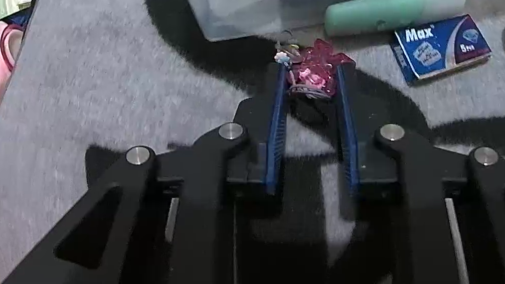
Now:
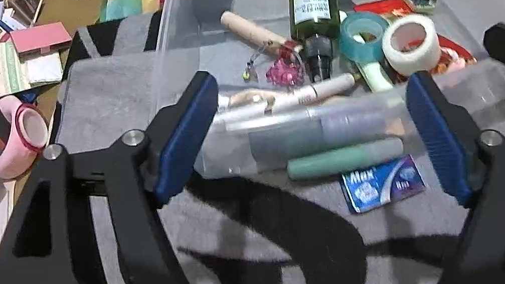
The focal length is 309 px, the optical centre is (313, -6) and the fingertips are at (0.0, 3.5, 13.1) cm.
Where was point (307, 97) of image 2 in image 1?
out of view
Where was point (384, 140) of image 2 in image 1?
out of view
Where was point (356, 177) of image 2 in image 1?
[412, 36]
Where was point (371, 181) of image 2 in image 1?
[431, 40]
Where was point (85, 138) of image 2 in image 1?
[62, 10]
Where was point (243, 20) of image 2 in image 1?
out of view
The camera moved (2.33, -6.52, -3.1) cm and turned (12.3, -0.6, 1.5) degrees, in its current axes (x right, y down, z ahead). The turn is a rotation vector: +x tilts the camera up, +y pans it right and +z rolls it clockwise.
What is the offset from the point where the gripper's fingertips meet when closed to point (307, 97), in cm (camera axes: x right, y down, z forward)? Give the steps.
In image 1: out of view, so can't triangulate
Estimated depth ≈ 19.2 cm
Right of the camera ≈ -0.4 cm
Down from the camera ≈ 6.6 cm
From the fingertips = (right, down, depth) − fingertips = (-0.4, 6.6, 19.2) − (0.0, 3.5, 13.1) = (-0.4, 3.1, 6.1) cm
If I closed now, would that point be between the fingertips? no
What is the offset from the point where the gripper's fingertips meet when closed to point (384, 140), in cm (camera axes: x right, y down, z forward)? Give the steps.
In image 1: out of view, so can't triangulate
Estimated depth ≈ 17.2 cm
Right of the camera ≈ 4.4 cm
Down from the camera ≈ 9.0 cm
From the fingertips = (right, down, depth) − fingertips = (4.4, 9.0, 17.2) − (0.0, 3.5, 13.1) = (4.4, 5.5, 4.1) cm
If I closed now, would that point be between the fingertips? no
